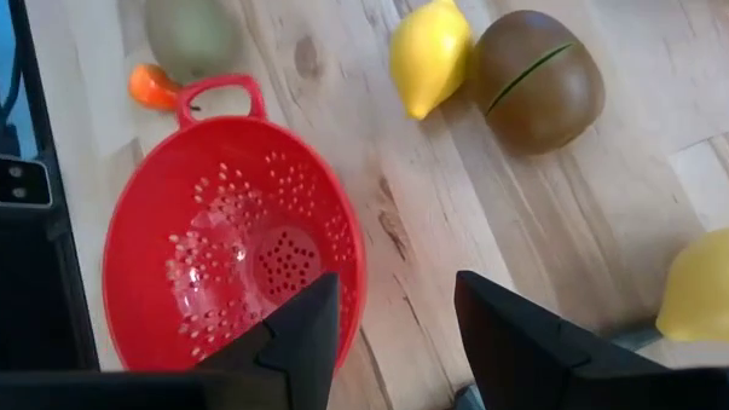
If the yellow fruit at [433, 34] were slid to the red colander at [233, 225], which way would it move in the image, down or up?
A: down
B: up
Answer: A
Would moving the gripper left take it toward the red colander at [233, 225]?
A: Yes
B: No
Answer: A
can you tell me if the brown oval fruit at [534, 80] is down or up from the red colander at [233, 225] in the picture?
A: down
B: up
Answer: B
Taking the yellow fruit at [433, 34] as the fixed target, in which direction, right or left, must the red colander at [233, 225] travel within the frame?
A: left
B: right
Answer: B
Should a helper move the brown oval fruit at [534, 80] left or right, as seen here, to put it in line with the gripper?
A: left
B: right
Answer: A
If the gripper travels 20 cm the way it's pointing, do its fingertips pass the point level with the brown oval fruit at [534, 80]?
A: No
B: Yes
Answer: B
